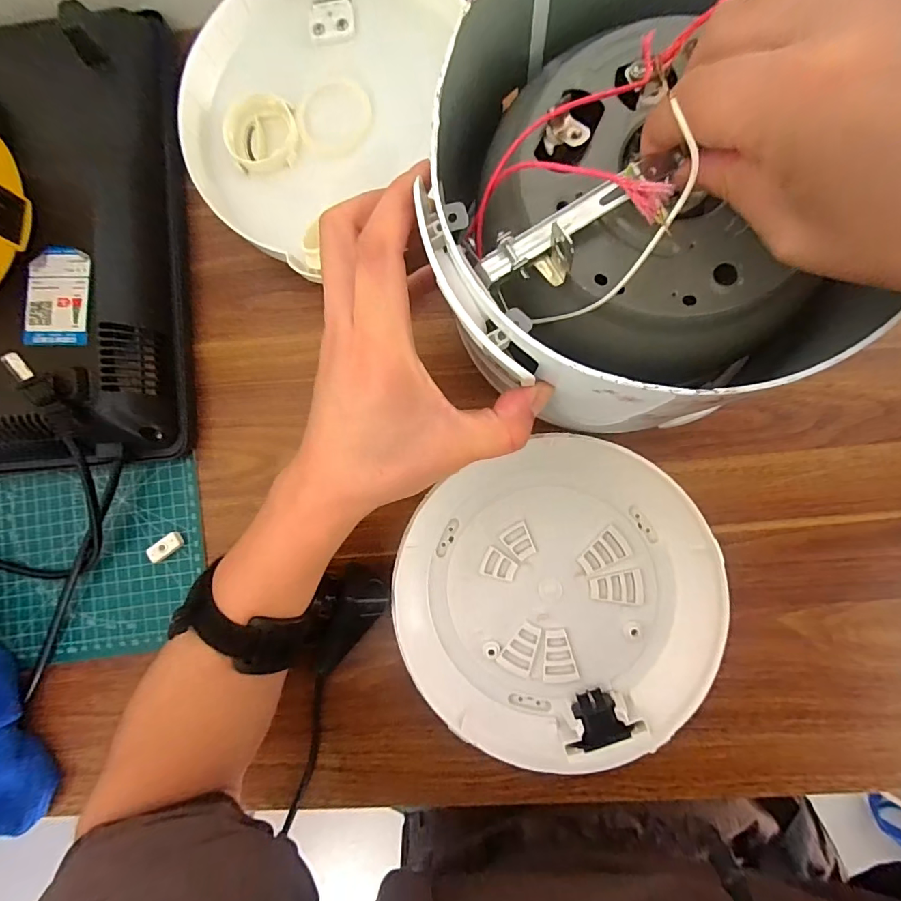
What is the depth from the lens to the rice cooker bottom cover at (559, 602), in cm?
31.0
